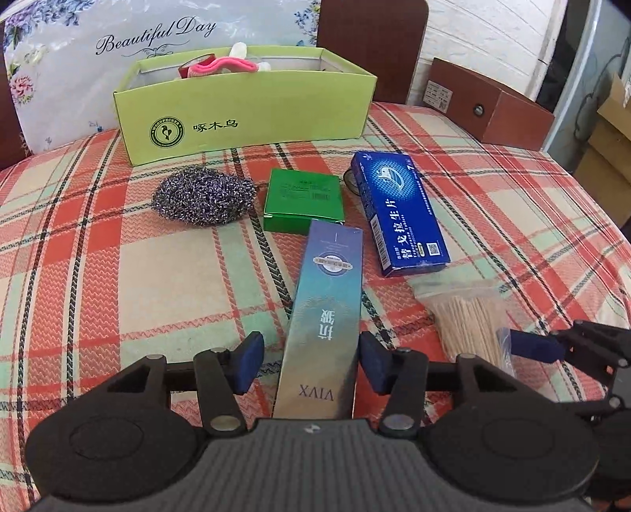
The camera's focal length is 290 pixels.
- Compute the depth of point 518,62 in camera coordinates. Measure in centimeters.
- 49.7 centimeters
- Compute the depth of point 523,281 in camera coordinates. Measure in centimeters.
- 23.5 centimeters
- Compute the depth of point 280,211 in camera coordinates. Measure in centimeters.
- 21.4 centimeters
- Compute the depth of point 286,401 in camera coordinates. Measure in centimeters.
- 11.9 centimeters
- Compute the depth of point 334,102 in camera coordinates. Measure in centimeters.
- 29.2 centimeters
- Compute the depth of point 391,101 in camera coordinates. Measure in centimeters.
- 49.0 centimeters
